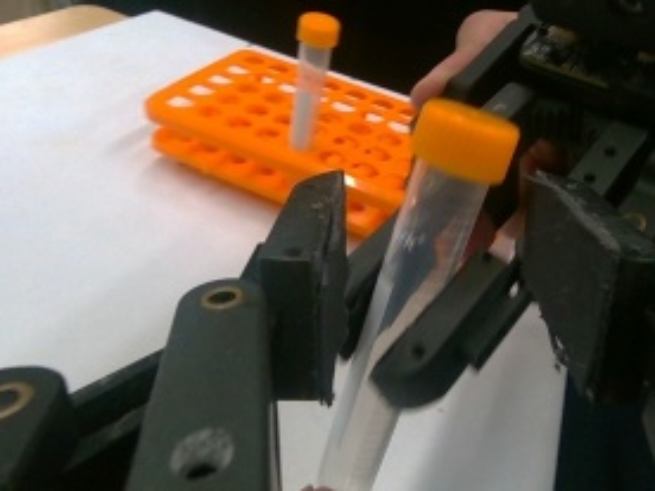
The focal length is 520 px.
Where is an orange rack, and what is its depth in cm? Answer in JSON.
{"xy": [221, 110], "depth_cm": 34.3}
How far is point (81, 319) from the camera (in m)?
0.254
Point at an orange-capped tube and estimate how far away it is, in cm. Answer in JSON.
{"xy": [319, 27], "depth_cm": 27.0}
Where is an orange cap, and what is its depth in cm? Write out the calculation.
Pixel: (463, 138)
Endpoints: (415, 124), (509, 158)
Apparent size = √((509 − 415)² + (158 − 124)²) = 100 px
Real size ≈ 2.0 cm
Distance from the camera = focal length × real size ÷ apparent size = 520 × 2.0 ÷ 100 = 10.4 cm
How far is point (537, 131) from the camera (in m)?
0.163
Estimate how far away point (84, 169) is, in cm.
34.2
